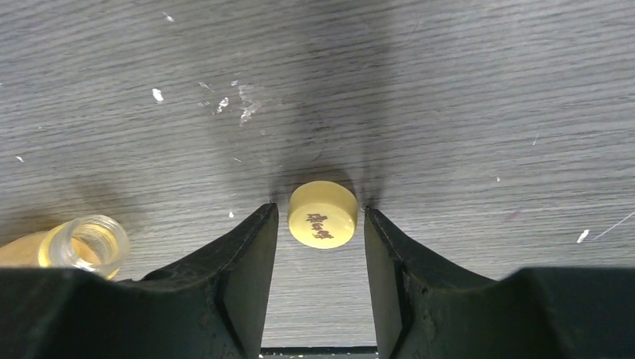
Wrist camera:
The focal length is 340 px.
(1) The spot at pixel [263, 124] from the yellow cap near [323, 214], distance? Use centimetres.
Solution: About 4.2 centimetres.
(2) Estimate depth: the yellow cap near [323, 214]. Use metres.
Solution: Close to 0.137 metres.
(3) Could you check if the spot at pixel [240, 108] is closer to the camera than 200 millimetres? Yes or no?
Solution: Yes.
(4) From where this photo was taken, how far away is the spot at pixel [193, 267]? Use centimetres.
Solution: It's 8.2 centimetres away.
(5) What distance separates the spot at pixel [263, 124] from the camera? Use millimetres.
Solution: 130 millimetres or so.
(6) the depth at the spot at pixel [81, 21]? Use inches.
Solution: 4.4 inches from the camera.
